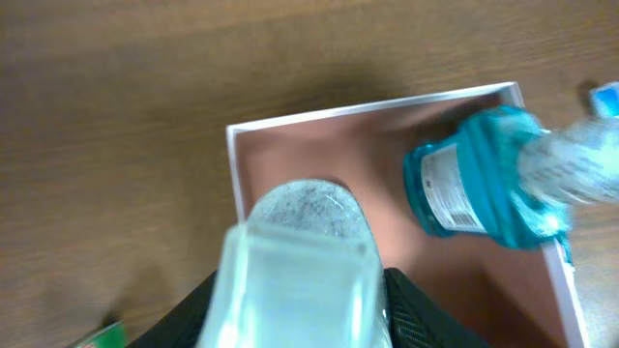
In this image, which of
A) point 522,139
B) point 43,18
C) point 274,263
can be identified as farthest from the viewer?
point 43,18

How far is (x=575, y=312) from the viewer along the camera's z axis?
189 millimetres

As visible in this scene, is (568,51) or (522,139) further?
(568,51)

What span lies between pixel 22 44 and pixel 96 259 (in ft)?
0.72

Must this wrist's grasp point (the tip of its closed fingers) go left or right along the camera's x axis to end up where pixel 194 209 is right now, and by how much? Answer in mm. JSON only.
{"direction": "left", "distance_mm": 104}

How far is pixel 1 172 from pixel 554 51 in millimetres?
548

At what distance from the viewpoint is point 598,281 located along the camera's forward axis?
0.945 feet

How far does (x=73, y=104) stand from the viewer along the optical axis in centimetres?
29.3

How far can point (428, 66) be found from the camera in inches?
12.36

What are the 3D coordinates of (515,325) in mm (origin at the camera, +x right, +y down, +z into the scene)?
(164, 120, 249)

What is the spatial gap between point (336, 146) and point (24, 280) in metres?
0.29

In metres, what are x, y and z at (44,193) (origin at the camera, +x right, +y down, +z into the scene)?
(-0.240, 0.017, 0.279)

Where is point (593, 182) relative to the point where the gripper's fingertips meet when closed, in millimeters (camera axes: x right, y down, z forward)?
(107, -31, 22)

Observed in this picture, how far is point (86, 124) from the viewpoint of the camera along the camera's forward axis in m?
0.29

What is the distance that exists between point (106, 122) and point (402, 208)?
28.7 cm

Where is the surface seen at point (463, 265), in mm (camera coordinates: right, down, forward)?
(138, 82, 283)

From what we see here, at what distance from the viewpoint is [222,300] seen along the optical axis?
2.88 inches

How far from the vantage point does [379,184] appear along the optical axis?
0.29m

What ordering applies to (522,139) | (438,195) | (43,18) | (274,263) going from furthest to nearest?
(43,18)
(438,195)
(522,139)
(274,263)

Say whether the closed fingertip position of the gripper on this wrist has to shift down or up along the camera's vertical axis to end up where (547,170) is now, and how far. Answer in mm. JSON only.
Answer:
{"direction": "up", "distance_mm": 36}

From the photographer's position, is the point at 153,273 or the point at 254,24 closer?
the point at 153,273

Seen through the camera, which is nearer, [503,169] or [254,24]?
[503,169]

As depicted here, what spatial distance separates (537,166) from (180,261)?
0.878 feet

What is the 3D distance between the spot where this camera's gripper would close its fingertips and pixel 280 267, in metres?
0.03

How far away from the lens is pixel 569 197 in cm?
12.9

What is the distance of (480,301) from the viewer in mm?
279

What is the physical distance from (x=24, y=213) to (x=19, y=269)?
48 mm
